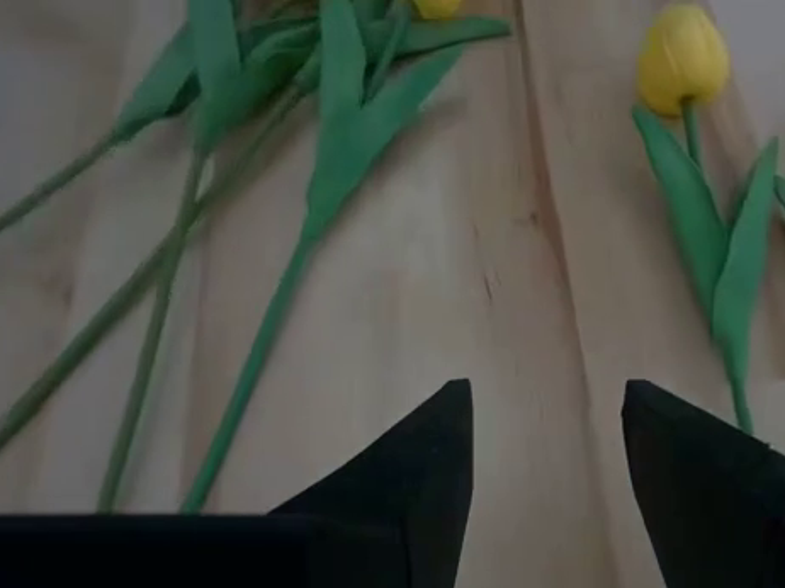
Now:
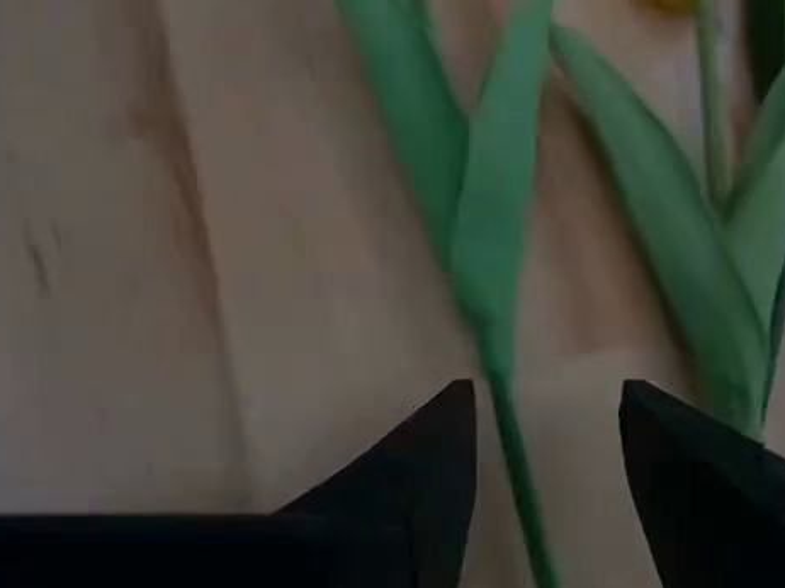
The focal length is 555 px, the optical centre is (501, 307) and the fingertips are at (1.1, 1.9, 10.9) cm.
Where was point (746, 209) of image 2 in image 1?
out of view
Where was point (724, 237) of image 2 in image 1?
out of view
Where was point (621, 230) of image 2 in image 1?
out of view
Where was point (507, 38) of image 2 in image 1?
[750, 188]
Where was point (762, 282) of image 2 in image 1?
out of view
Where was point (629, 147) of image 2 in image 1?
out of view
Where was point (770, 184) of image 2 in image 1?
out of view
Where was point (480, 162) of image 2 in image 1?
[732, 262]
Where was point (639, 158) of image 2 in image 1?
out of view
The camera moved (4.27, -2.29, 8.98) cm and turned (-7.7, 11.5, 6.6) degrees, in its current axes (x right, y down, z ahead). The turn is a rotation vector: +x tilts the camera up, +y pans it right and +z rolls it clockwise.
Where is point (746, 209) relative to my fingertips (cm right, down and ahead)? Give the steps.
Same point in image 1: out of view, so can't triangulate
Depth ~ 13.3 cm
Right of the camera = (x - centre x) * depth / focal length = (746 - 501) * 13.3 / 555 = 5.9 cm
Down from the camera = (y - centre y) * depth / focal length = (209 - 307) * 13.3 / 555 = -2.3 cm
From the fingertips = (right, down, depth) - fingertips = (5.9, -2.3, 13.3) - (1.1, 1.9, 10.9) = (4.8, -4.2, 2.4) cm
Between the fingers? no
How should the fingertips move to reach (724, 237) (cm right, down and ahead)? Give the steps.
Same point in image 1: out of view, so can't triangulate
Depth ~ 13.0 cm
Right of the camera = (x - centre x) * depth / focal length = (724 - 501) * 13.0 / 555 = 5.2 cm
Down from the camera = (y - centre y) * depth / focal length = (237 - 307) * 13.0 / 555 = -1.6 cm
From the fingertips = (right, down, depth) - fingertips = (5.2, -1.6, 13.0) - (1.1, 1.9, 10.9) = (4.1, -3.5, 2.1) cm
Between the fingers? no
